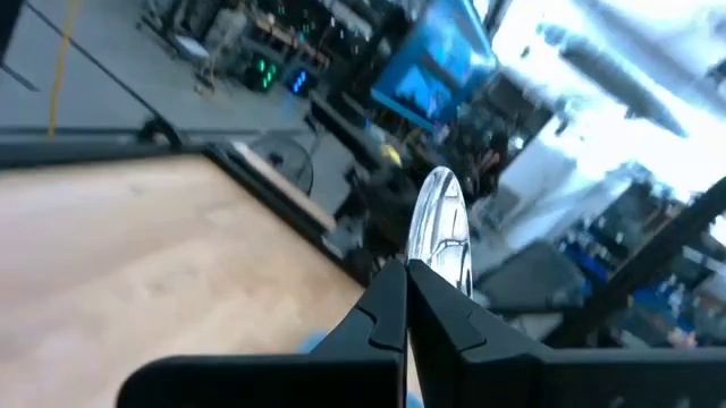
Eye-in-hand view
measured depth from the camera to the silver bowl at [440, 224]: 14 cm
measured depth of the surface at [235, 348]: 40 cm
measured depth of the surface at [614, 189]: 410 cm
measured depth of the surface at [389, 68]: 115 cm
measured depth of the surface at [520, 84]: 440 cm
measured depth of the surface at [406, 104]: 126 cm
